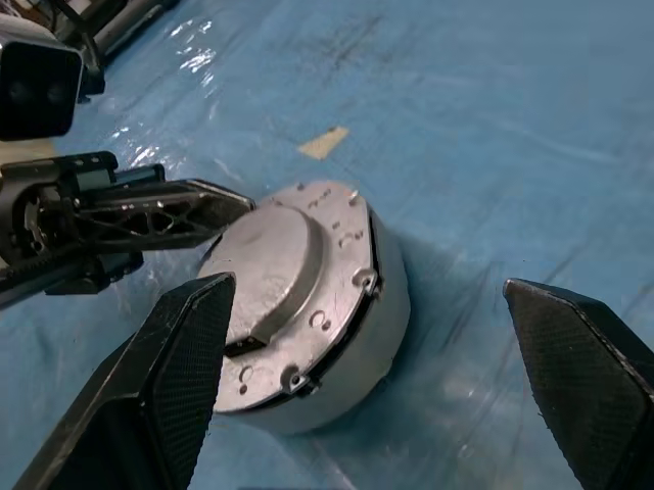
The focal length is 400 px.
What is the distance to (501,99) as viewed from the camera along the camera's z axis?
0.183m

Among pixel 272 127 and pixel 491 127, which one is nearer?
pixel 491 127

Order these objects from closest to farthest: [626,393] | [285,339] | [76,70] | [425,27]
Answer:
[626,393] → [285,339] → [76,70] → [425,27]

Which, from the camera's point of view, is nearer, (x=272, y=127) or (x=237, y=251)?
(x=237, y=251)

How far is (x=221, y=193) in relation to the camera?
154mm

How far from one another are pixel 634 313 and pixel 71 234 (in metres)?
0.203

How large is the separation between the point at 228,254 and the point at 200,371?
0.073 m

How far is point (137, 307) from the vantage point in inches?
9.26

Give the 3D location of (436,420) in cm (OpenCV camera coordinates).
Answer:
(3.8, 5.7, 13.1)

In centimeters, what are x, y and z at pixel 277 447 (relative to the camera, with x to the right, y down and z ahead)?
(-1.7, 7.6, 15.3)

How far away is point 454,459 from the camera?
0.123m

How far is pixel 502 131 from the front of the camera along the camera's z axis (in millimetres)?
175

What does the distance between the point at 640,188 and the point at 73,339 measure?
301 millimetres

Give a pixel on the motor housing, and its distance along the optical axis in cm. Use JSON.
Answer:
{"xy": [383, 327], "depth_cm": 12.6}

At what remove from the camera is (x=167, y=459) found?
0.065 metres

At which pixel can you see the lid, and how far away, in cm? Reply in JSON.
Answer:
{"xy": [308, 267], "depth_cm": 12.8}

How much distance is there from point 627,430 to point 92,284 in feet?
0.600

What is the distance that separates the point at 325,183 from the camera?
0.157 m

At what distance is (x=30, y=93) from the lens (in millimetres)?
162
